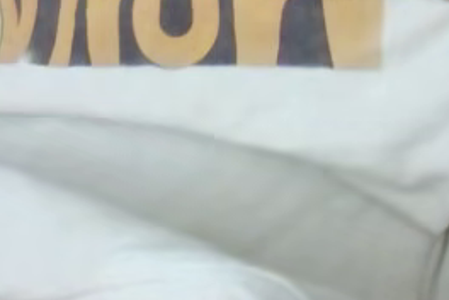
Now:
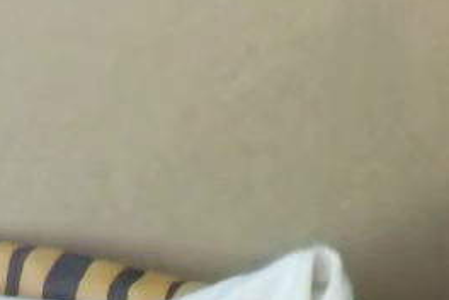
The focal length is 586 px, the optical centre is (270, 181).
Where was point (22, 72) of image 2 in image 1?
out of view
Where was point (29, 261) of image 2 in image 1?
out of view
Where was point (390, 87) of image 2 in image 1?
out of view
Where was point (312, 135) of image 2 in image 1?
out of view
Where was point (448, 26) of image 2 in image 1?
out of view
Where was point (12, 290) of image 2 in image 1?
out of view
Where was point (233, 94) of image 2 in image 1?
out of view
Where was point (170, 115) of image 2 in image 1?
out of view
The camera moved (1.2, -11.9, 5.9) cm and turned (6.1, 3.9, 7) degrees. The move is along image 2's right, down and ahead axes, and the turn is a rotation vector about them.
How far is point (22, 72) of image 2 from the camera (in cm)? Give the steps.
In image 1: out of view, so can't triangulate
Estimated depth ~ 30.6 cm
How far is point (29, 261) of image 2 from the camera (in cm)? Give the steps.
In image 1: out of view, so can't triangulate
Estimated depth ~ 27.8 cm
